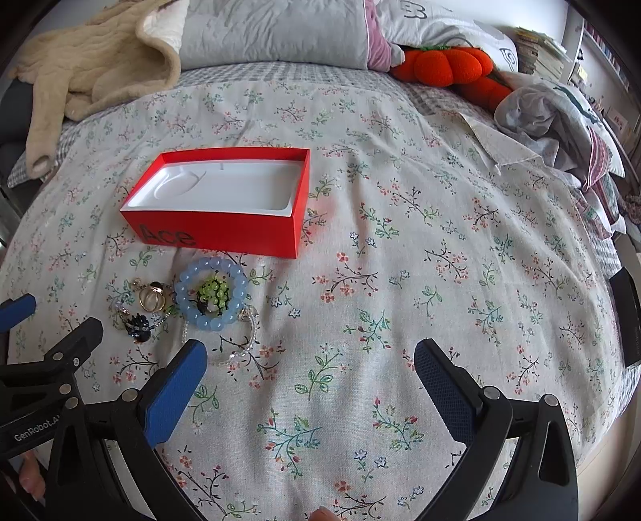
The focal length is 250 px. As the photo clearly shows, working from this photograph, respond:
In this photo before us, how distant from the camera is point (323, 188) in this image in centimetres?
27.3

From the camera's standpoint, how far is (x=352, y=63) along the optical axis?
1.670 ft

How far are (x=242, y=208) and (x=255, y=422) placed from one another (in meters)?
0.157

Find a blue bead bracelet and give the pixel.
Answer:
(188, 308)

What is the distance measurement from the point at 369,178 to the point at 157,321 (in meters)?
0.283

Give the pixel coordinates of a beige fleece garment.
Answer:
(100, 67)

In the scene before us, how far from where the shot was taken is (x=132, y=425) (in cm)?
4.5

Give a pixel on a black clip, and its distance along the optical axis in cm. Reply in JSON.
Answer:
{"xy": [138, 327], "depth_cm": 17.4}

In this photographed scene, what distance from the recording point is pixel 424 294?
0.698ft

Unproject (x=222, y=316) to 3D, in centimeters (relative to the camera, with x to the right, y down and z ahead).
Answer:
(-7.4, 3.7, 18.9)

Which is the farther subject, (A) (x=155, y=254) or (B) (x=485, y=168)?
(B) (x=485, y=168)

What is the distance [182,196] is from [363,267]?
0.612 ft

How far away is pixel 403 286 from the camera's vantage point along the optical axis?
0.217 m

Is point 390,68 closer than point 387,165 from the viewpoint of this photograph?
No

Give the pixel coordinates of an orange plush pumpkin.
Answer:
(448, 66)

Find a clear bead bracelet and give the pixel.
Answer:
(250, 341)

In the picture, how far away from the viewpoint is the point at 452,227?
0.852 feet

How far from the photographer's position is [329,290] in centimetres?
21.3

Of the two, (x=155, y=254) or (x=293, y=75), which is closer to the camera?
(x=155, y=254)

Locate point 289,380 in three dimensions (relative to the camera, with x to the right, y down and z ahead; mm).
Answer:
(-18, 80, 168)

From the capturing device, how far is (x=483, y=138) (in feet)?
1.114

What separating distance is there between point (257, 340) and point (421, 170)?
0.954 ft
